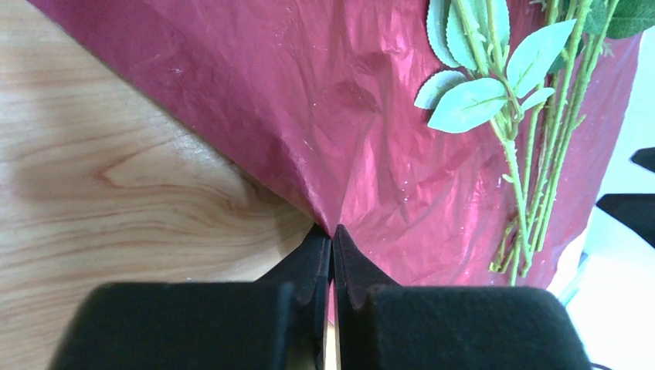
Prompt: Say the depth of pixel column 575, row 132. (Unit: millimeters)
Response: The camera is 364 mm from pixel column 575, row 132.

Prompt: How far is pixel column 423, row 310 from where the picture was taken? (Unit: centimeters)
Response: Close to 3.3 cm.

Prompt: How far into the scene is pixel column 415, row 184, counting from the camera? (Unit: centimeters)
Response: The camera is 19.8 cm from pixel column 415, row 184.

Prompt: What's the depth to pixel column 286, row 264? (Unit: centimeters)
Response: Around 9.4 cm.

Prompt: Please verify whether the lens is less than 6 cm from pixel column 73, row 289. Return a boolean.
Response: False

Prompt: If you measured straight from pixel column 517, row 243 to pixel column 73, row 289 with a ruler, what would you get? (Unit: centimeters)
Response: Around 33.3 cm, point to point.

